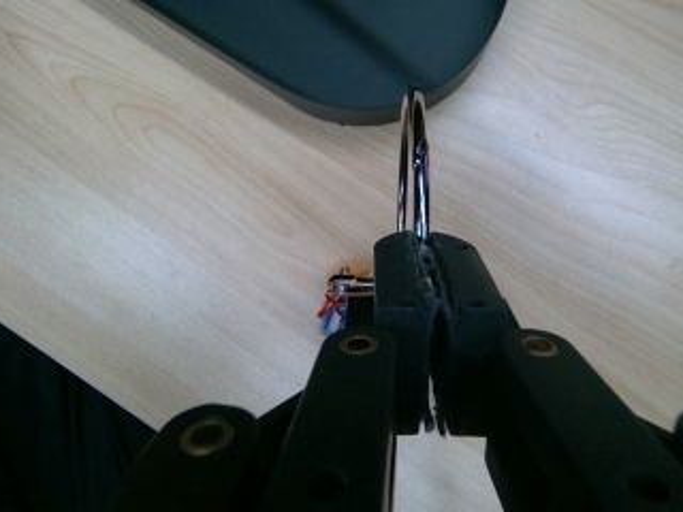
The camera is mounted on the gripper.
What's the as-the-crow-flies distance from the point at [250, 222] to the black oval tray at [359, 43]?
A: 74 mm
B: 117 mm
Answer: B
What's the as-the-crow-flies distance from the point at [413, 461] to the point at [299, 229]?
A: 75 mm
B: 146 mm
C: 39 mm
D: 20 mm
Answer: B
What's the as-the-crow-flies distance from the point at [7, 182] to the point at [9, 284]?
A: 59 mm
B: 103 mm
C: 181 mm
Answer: A
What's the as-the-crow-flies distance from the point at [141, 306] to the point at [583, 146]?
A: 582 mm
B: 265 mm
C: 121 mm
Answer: B
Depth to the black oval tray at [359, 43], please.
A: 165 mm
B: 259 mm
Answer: B
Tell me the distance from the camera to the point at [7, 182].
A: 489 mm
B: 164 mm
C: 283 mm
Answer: C
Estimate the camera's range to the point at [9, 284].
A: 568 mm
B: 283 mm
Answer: B
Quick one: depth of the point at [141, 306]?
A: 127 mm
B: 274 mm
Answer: B
